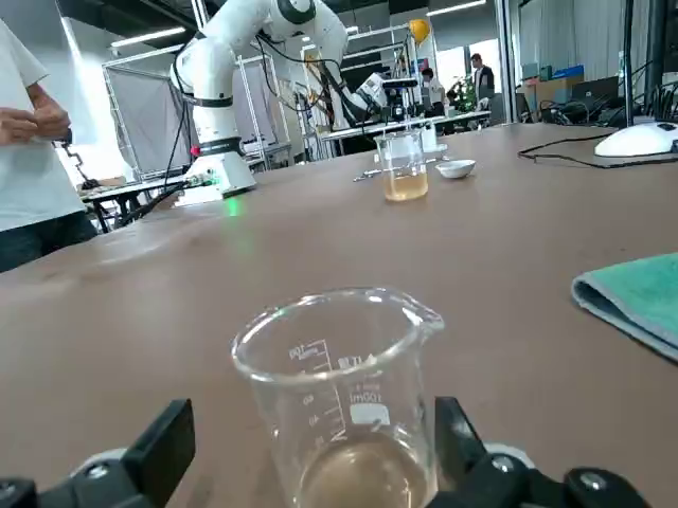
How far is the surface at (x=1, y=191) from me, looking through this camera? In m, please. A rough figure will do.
1.08
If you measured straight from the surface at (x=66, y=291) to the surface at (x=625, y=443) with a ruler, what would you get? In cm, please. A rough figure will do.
56
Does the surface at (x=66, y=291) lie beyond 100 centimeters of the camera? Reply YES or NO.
NO
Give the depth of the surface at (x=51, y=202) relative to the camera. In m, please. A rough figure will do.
1.17
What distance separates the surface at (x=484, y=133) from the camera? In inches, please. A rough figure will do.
57
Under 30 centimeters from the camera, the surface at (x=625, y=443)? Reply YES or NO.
YES
